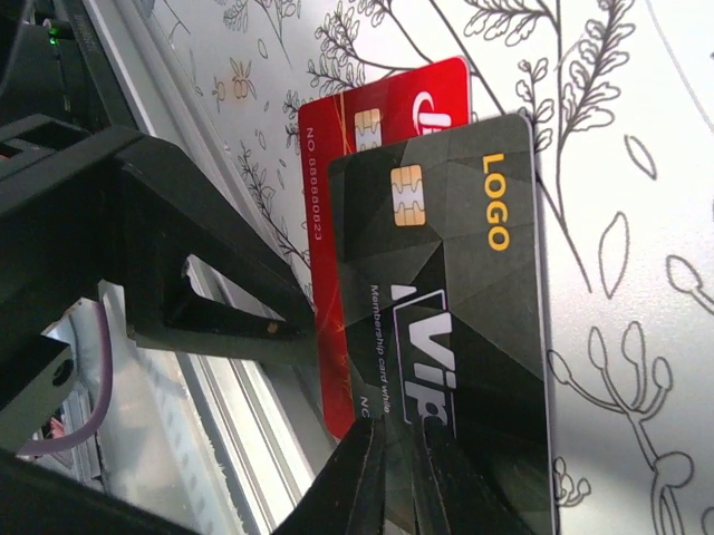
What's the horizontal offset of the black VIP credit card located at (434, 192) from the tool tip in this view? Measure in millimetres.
5 right
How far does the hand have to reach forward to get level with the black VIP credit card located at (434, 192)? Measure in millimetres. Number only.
13
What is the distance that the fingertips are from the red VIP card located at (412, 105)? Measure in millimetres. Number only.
65
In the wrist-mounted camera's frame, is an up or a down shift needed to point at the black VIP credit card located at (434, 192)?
up
